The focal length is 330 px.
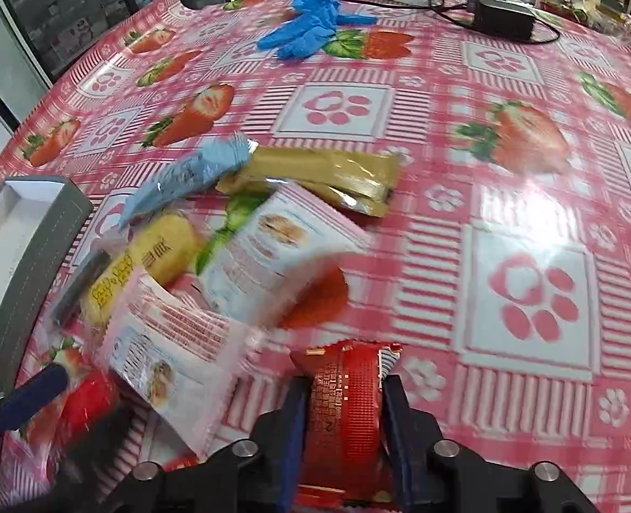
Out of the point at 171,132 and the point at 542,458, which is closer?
the point at 542,458

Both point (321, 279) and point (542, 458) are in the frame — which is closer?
point (542, 458)

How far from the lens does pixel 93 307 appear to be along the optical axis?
151 millimetres

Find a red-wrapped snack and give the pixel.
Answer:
[344, 406]

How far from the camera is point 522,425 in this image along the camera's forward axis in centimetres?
9.9

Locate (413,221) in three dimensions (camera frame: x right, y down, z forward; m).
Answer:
(0.047, -0.017, 0.155)

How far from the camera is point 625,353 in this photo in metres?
0.099

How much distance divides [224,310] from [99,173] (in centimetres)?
21.4

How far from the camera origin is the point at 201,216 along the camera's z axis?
0.604 feet

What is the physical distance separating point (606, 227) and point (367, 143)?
149mm

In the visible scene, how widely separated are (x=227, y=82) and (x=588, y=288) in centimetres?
30.9

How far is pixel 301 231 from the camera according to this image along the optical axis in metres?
0.137

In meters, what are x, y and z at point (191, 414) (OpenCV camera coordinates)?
(-0.049, 0.059, 0.112)

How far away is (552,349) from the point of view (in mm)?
111

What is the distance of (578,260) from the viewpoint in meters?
0.128

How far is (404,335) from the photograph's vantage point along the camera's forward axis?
12.8 centimetres

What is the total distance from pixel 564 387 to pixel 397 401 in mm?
79

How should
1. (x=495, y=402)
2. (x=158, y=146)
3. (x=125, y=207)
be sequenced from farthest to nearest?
(x=158, y=146)
(x=125, y=207)
(x=495, y=402)
